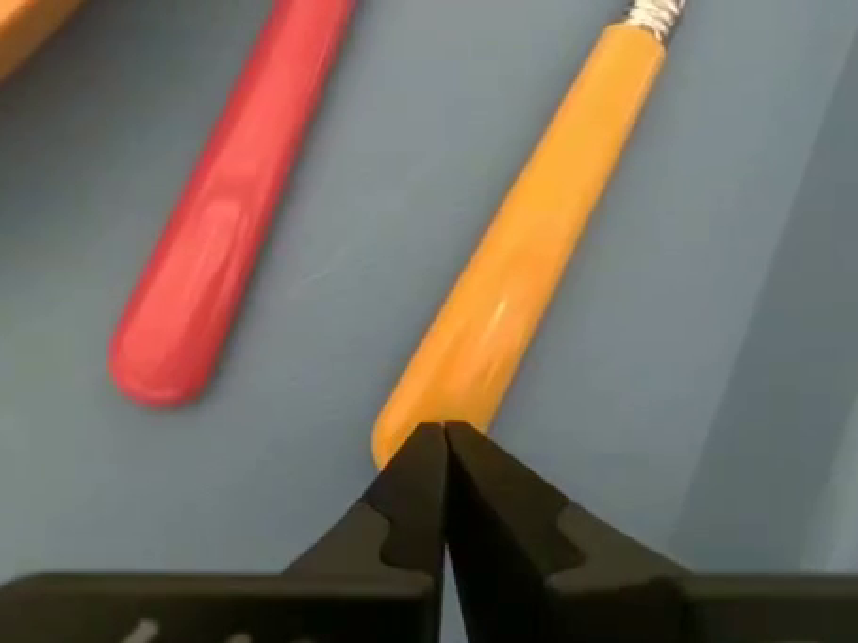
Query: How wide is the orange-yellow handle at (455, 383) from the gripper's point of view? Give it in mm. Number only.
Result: 15
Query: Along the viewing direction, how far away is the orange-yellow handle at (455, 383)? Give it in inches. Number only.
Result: 4.1
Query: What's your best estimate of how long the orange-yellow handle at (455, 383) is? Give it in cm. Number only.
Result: 8.1
